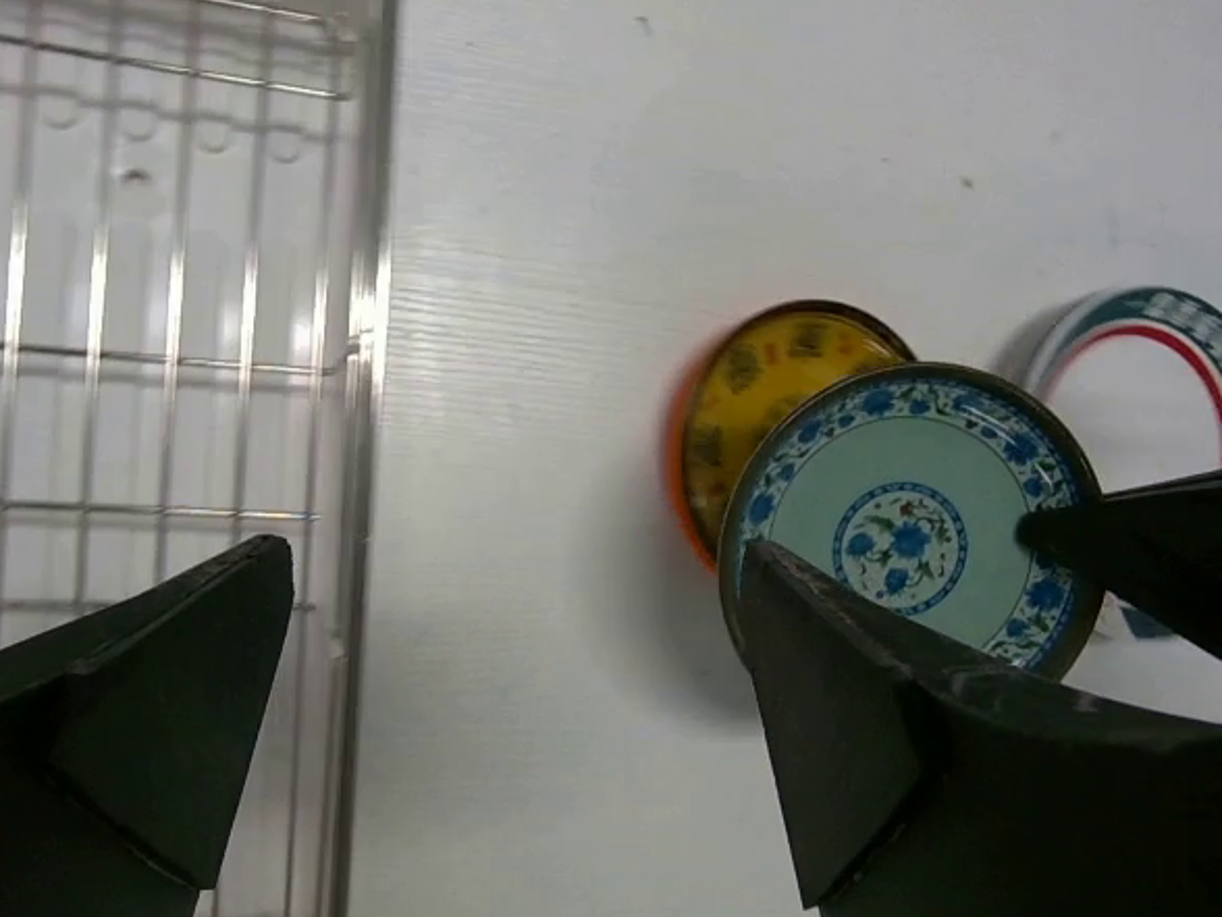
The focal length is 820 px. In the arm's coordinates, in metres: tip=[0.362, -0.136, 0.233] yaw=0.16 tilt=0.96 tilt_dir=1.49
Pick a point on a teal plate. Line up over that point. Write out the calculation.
Teal plate: pixel (900, 479)
Where the gripper would land: (370, 521)
Gap right in the picture ≈ 0.190 m
Gap up in the picture ≈ 0.017 m
Picture right, in the arm's axes = (cos(yaw), sin(yaw)) = (cos(0.16), sin(0.16)) = (0.987, 0.159)
Picture up, in the arm's axes = (-sin(yaw), cos(yaw)) = (-0.159, 0.987)
Move = gap right × picture right + gap up × picture up = 0.190 × (0.987, 0.159) + 0.017 × (-0.159, 0.987) = (0.185, 0.047) m
Goal = tip + move = (0.362, -0.136) + (0.185, 0.047) = (0.547, -0.089) m
Length of the move = √(0.185² + 0.047²) = 0.191 m
Already lined up (within 0.02 m)? 0.191 ≥ 0.02, so no
